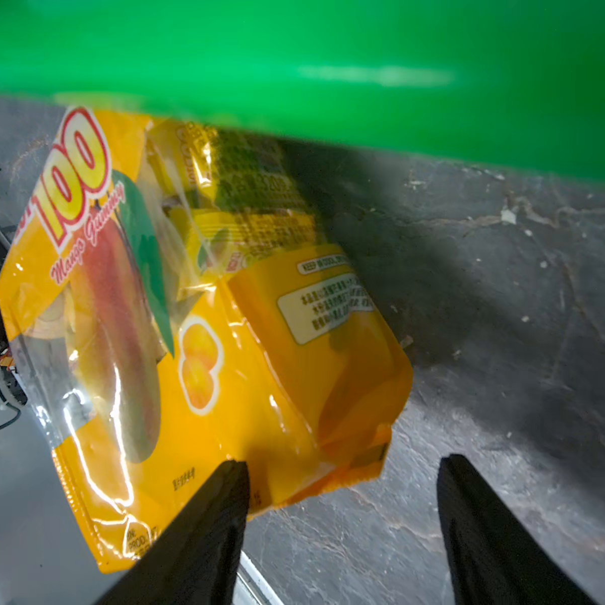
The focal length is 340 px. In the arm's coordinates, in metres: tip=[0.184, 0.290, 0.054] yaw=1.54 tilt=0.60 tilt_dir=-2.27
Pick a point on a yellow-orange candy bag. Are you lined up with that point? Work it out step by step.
Yellow-orange candy bag: pixel (204, 343)
Spot straight below the gripper: (345, 487)
Error right in the image ~ -0.036 m
Error up in the image ~ 0.038 m
Image right, in the arm's axes = (cos(yaw), sin(yaw)) = (cos(1.54), sin(1.54)) = (0.031, 1.000)
Image up, in the arm's axes = (-sin(yaw), cos(yaw)) = (-1.000, 0.031)
Move = error right * image right + error up * image up = -0.036 * (0.031, 1.000) + 0.038 * (-1.000, 0.031) = (-0.039, -0.035) m
Target = tip + move = (0.184, 0.290) + (-0.039, -0.035) = (0.145, 0.255) m
Length of the move = sqrt((-0.039)**2 + (-0.035)**2) = 0.052 m
Lined up (within 0.02 m)? 0.052 >= 0.02, so no
